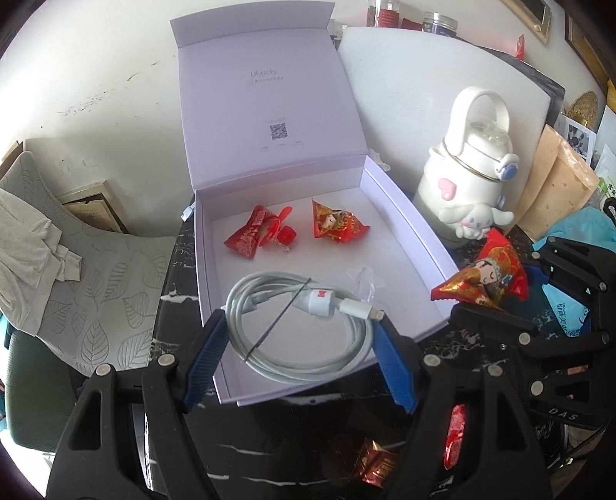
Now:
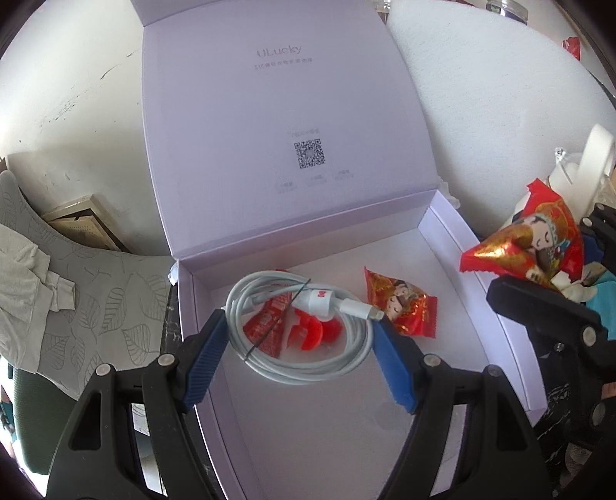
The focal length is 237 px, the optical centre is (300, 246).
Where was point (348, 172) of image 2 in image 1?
[301, 142]
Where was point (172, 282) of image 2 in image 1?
[184, 218]
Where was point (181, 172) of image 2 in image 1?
[203, 139]
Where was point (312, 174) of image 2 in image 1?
[279, 142]
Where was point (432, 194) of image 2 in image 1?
[363, 158]
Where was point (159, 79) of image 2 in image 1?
[191, 85]
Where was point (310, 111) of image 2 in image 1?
[280, 107]
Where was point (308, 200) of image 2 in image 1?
[276, 157]
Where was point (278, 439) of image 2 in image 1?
[248, 314]
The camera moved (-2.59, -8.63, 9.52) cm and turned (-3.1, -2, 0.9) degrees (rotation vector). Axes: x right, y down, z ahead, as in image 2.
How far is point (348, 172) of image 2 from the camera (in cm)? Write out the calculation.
In image 1: (301, 142)
Lens distortion: too large to triangulate
Estimated depth ~ 16.1 cm
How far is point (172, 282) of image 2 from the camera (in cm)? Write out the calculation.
In image 1: (184, 218)
Lens distortion: too large to triangulate
Estimated depth ~ 20.5 cm
